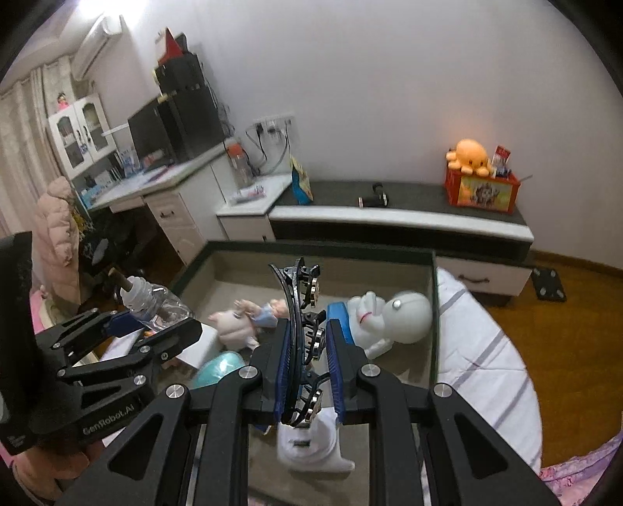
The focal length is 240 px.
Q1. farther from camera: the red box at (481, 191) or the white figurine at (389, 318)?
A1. red box

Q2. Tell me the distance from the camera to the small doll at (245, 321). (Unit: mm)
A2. 215

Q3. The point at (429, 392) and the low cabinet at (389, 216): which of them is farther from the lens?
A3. low cabinet at (389, 216)

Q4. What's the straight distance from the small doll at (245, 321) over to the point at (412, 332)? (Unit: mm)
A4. 145

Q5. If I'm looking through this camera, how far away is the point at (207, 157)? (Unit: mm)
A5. 1021

